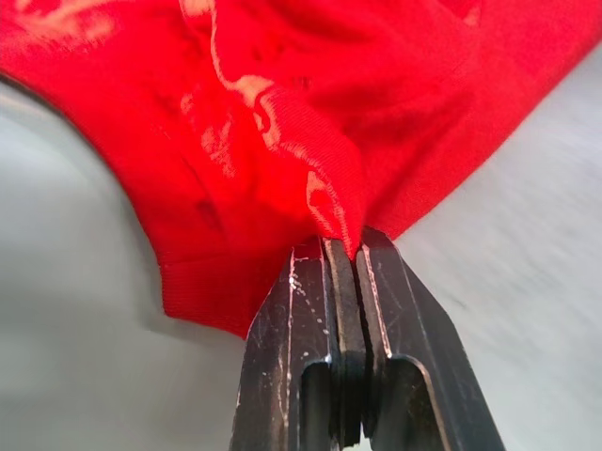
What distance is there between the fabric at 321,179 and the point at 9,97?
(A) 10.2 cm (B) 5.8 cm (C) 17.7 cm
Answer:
A
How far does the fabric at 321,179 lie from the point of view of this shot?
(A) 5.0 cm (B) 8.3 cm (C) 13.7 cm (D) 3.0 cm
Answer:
B
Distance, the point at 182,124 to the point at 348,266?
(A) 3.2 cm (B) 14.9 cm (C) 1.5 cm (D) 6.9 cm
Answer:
D
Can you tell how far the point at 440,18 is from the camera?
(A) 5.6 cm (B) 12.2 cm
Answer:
B
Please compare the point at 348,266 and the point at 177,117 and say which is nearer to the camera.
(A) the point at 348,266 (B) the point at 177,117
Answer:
A
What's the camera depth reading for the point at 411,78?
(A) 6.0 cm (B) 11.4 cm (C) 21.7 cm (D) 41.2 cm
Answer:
B
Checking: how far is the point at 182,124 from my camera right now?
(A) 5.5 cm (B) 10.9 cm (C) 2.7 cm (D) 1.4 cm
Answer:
B
